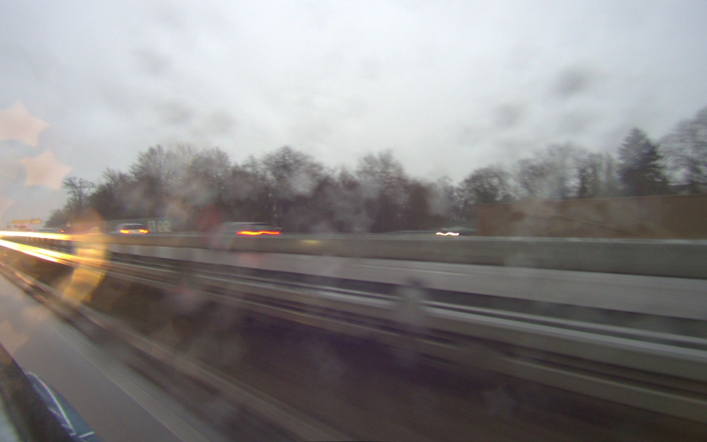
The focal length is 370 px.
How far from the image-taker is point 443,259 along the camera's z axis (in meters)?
2.73

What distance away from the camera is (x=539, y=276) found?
7.33 ft

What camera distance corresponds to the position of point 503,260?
2.42 metres

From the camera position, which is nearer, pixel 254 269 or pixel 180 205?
pixel 254 269

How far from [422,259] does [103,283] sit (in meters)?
8.91

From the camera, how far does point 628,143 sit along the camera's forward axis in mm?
70469

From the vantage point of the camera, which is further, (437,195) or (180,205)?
(437,195)

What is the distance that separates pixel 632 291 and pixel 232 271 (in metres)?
10.1

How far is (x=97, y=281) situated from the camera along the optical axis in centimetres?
946

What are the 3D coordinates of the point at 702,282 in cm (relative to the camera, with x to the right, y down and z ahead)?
(174, 30, 181)

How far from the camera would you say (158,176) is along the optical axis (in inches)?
2241

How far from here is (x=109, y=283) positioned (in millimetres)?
8987

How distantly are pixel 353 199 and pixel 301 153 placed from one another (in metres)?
17.7

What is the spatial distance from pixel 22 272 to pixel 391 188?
49006mm

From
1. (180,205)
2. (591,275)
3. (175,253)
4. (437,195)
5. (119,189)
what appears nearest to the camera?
(591,275)

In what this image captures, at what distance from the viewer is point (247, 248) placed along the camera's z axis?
17649mm

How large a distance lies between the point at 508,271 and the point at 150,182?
6413 centimetres

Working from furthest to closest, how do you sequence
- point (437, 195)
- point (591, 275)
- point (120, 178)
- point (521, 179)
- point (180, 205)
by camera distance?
point (521, 179) → point (120, 178) → point (437, 195) → point (180, 205) → point (591, 275)

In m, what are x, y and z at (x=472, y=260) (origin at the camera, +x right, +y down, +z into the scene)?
(0.87, 0.28, 2.58)

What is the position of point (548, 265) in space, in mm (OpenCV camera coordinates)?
(1229, 275, 2257)

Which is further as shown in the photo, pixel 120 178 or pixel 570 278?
pixel 120 178

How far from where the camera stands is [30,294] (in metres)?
8.32

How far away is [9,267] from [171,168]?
2203 inches
